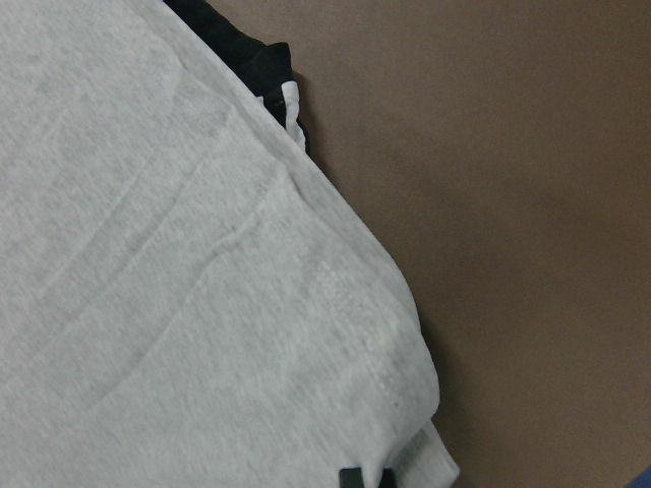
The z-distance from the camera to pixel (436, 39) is 213 millimetres.
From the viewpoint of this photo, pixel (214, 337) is 224 millimetres away.
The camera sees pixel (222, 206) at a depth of 226 millimetres.
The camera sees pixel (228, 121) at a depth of 226 millimetres.
